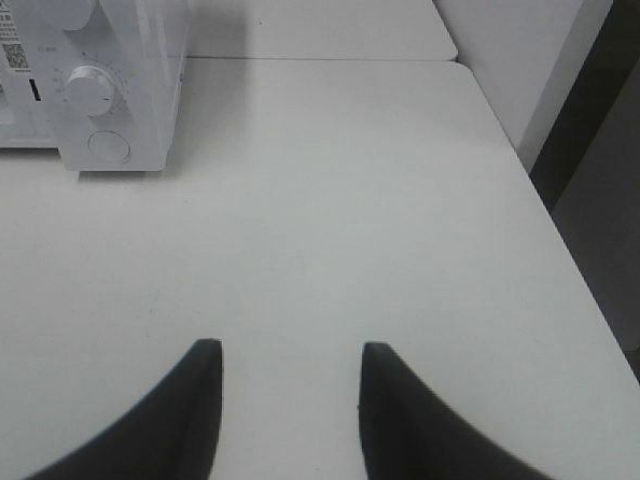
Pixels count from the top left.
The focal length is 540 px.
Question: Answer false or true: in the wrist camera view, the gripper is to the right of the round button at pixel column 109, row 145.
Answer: True.

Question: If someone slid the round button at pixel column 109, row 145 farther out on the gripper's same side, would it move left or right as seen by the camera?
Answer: Left.

